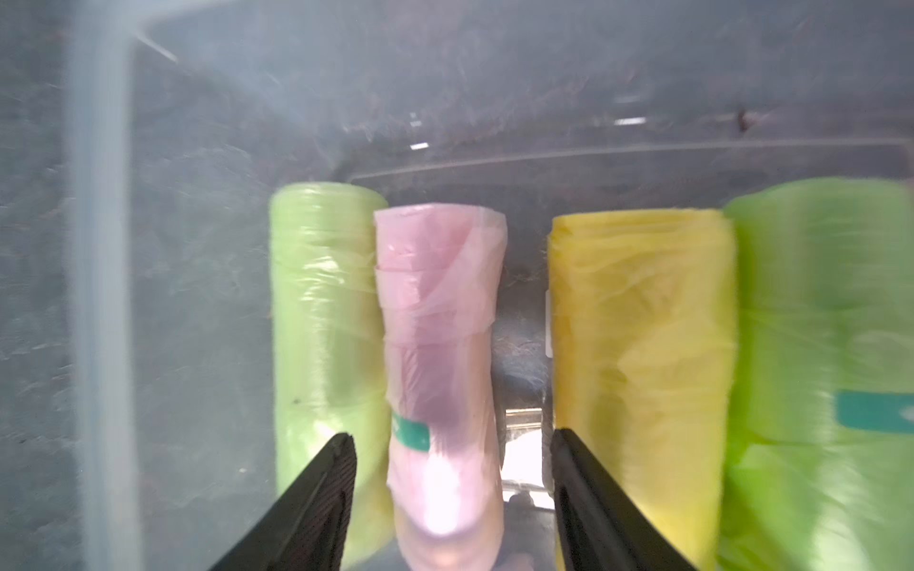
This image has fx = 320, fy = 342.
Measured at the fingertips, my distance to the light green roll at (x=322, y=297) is 7.2 centimetres.
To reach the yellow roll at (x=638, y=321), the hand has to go right.
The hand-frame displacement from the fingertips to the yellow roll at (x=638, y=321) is 5.8 centimetres to the right, 3.2 centimetres up and 2.1 centimetres forward.
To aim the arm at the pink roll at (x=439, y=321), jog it 0.5 centimetres to the left and 2.5 centimetres up.
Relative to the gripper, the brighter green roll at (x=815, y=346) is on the right.
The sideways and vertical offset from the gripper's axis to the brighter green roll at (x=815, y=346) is 10.9 centimetres to the right and 2.8 centimetres up.
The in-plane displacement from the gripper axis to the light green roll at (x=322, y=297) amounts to 5.0 centimetres to the left and 2.6 centimetres up.
